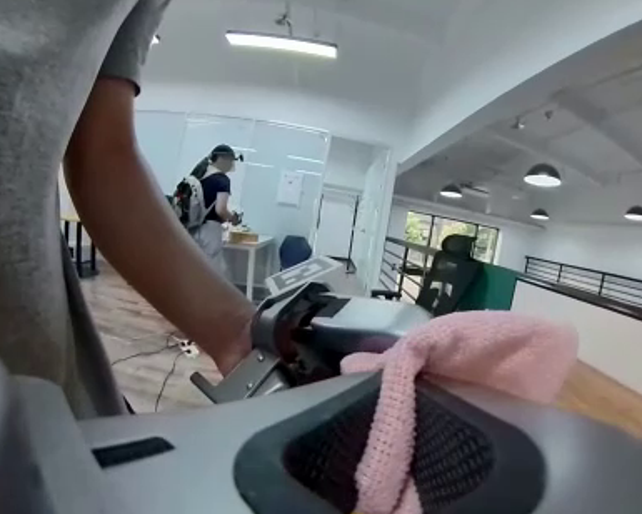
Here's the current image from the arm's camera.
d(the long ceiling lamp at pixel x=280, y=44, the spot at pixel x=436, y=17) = 175 centimeters
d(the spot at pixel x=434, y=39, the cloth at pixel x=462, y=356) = 360 centimeters
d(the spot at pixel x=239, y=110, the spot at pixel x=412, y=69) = 259 centimeters
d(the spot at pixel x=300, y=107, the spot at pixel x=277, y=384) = 394 centimeters
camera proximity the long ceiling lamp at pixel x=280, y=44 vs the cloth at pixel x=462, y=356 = the cloth
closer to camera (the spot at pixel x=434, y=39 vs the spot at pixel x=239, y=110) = the spot at pixel x=434, y=39
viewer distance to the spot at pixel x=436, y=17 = 197 centimeters
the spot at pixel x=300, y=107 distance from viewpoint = 341 centimeters
